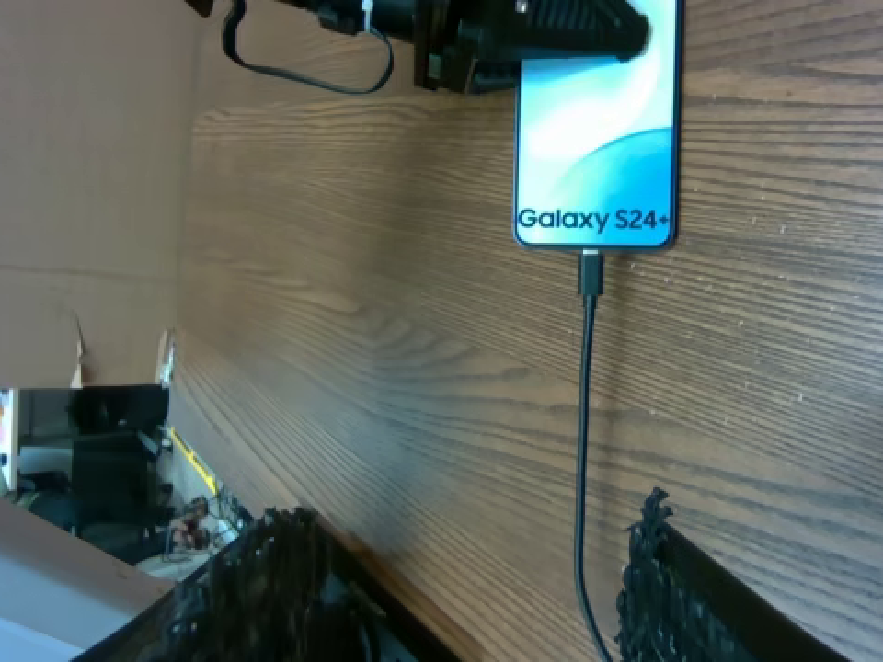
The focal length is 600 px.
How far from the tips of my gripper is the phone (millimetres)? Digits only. 254
